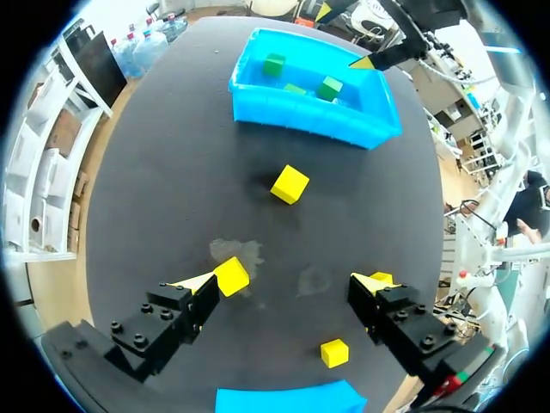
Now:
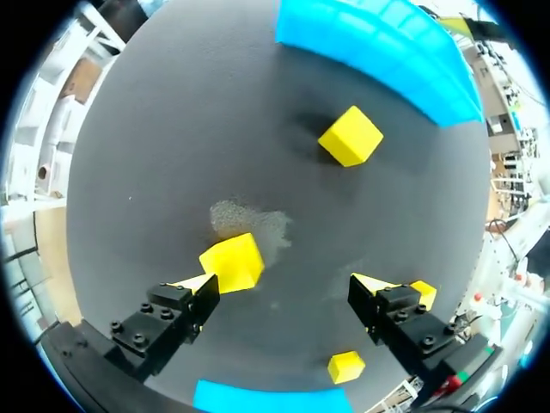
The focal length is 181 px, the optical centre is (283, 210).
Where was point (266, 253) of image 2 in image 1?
[249, 268]
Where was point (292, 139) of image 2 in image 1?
[253, 194]
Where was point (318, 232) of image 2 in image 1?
[280, 250]
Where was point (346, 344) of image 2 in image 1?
[331, 333]
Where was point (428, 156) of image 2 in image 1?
[359, 177]
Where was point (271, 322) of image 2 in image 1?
[263, 319]
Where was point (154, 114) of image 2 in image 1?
[158, 184]
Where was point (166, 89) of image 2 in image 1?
[163, 166]
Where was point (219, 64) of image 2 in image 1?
[197, 144]
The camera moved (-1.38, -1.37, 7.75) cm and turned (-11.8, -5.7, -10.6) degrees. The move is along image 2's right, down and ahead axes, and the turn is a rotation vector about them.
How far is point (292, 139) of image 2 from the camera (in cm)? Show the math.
Match in image 1: (253, 194)
Lens distortion: small
With the camera's turn undone = (253, 194) rotated by (11.8, 5.7, 10.6) degrees = (277, 152)
Shift in x = 277 − 292 = -15 px
Pixels from centre = 277 − 283 = -6 px
Depth = (focal length × move right − pixels from centre × move ahead) / shift = (181 × (-1.38) − (-6) × 7.75) / (-15) = (-249.78 − (-46.5)) / (-15) = -203.28 / (-15) = 13.6 cm
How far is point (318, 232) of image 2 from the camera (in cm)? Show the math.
Match in image 1: (280, 250)
Lens distortion: small
With the camera's turn undone = (280, 250) rotated by (11.8, 5.7, 10.6) degrees = (294, 213)
Shift in x = 294 − 318 = -24 px
Pixels from centre = 294 − 283 = 11 px
Depth = (focal length × move right − pixels from centre × move ahead) / shift = (181 × (-1.38) − 11 × 7.75) / (-24) = (-249.78 − 85.25) / (-24) = -335.03 / (-24) = 14.0 cm
